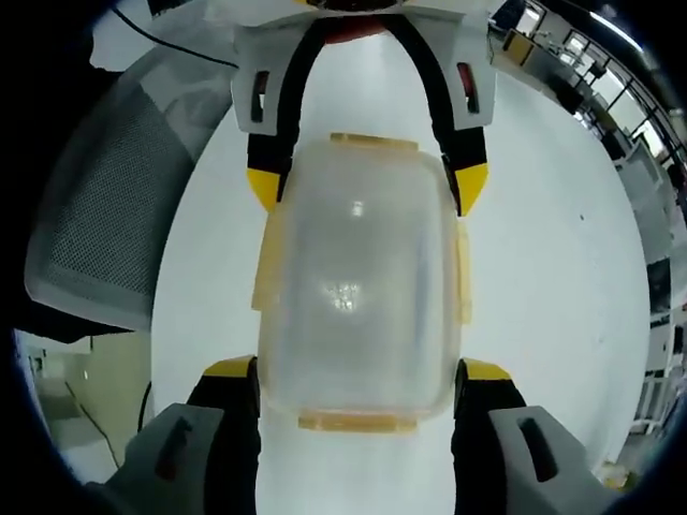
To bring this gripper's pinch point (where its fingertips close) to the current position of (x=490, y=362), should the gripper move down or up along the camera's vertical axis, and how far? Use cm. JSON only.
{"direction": "down", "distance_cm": 4.0}

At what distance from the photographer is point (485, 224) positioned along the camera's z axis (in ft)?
0.688

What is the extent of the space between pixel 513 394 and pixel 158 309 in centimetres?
28.6

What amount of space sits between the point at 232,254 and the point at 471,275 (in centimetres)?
22.4

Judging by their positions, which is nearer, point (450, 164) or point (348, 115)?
point (450, 164)

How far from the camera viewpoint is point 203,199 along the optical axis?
0.673 feet

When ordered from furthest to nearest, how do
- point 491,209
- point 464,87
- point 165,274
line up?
1. point 491,209
2. point 165,274
3. point 464,87

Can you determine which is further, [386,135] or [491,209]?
[386,135]

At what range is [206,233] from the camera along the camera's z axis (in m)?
0.194

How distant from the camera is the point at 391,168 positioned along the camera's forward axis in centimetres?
14.5

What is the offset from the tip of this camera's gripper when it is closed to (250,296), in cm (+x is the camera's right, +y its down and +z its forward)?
(-9.8, -2.5, 5.3)

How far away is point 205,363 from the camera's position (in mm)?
161

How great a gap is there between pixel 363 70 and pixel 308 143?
0.695ft

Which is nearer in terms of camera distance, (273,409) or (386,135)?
(273,409)

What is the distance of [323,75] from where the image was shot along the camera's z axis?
0.903 ft

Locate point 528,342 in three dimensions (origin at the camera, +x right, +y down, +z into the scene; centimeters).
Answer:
(18.7, 8.7, 17.6)

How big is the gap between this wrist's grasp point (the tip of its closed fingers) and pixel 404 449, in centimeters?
11.9

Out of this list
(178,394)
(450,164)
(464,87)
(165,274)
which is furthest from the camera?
(165,274)

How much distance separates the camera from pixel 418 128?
0.243 meters

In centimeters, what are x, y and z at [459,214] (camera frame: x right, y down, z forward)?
(7.0, -3.1, 13.3)

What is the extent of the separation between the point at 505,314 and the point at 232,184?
0.312 metres

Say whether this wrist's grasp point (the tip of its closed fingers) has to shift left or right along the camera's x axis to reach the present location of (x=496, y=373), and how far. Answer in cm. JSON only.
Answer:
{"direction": "right", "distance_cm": 5.2}

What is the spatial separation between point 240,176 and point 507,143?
371mm

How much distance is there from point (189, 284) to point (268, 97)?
18.5 centimetres

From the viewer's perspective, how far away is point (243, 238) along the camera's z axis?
19.4 centimetres

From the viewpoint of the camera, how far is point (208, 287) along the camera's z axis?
0.180 meters

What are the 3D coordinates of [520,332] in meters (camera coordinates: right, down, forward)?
(0.173, 0.073, 0.180)
